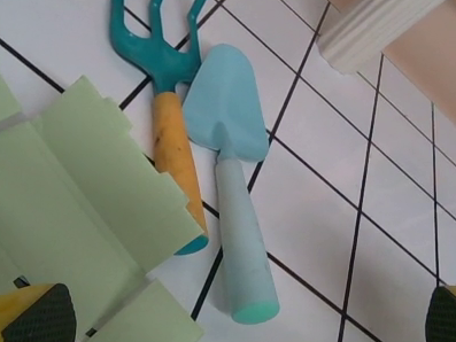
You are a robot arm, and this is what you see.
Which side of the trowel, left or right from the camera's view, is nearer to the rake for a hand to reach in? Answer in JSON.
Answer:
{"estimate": "left"}
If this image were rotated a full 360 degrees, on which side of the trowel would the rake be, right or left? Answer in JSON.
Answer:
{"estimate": "left"}
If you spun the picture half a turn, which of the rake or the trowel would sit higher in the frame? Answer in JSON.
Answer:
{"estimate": "the trowel"}
